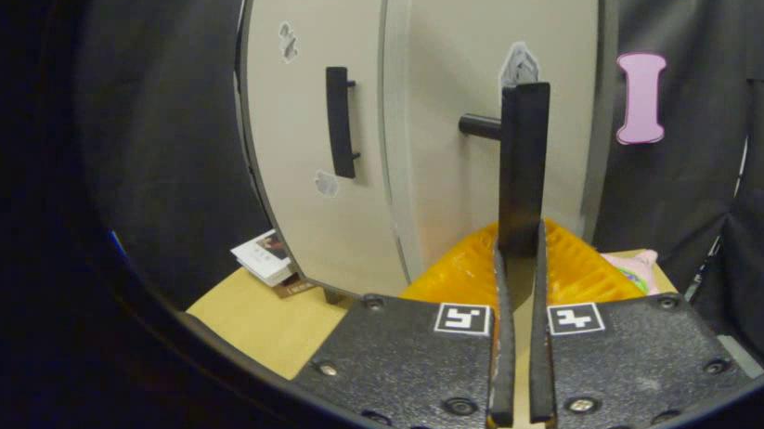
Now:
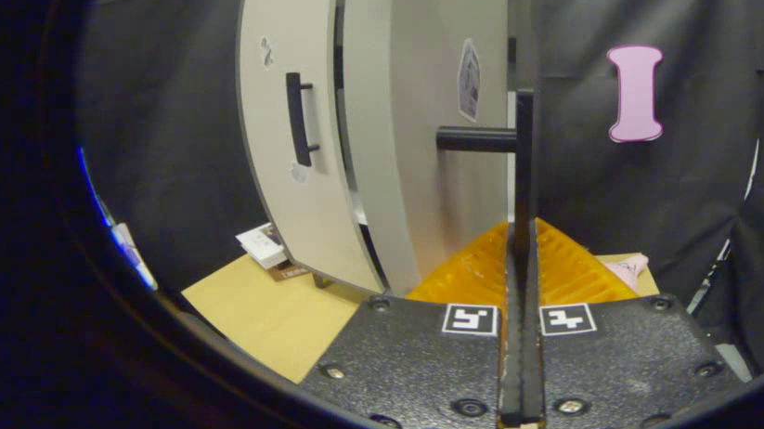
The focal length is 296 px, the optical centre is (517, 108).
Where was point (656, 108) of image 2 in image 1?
[659, 112]
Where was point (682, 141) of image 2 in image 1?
[679, 143]
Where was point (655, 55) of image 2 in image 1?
[660, 62]
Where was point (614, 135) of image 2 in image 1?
[620, 137]
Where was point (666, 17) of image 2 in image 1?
[669, 27]
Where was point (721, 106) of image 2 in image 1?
[715, 111]
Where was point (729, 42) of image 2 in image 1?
[723, 52]
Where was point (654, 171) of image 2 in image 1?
[654, 171]
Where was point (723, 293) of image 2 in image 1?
[716, 287]
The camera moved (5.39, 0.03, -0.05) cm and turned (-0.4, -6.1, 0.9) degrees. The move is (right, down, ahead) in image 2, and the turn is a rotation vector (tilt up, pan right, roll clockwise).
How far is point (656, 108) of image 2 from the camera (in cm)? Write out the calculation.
In image 1: (659, 112)
Lens distortion: too large to triangulate
Depth ≈ 36.4 cm
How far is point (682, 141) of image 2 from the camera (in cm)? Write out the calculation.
In image 1: (679, 143)
Lens distortion: too large to triangulate
Depth ≈ 36.6 cm
